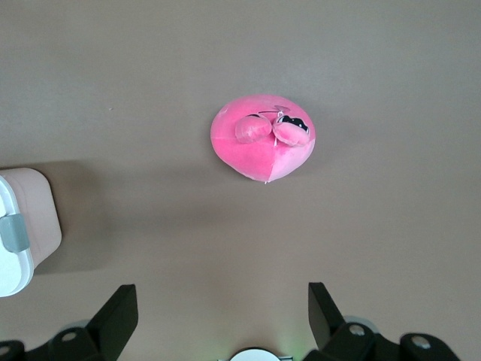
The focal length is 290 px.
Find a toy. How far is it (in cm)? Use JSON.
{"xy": [263, 134], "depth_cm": 41.5}
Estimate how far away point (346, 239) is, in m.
0.65
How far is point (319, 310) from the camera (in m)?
0.13
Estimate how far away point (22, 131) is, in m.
0.61
